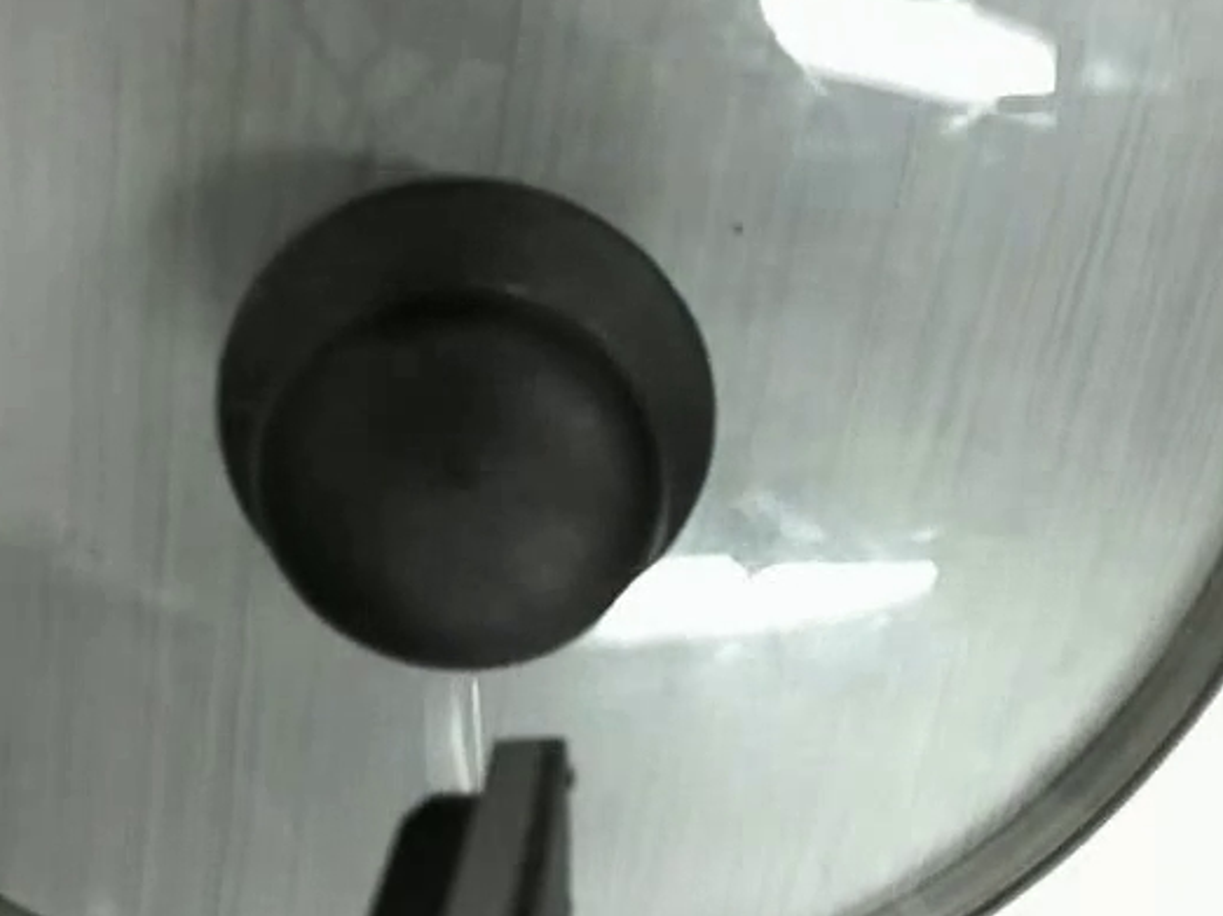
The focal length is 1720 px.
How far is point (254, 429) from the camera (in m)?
0.196
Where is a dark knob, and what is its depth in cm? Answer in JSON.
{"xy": [460, 376], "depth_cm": 18.6}
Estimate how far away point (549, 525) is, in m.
0.191
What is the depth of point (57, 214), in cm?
23.0
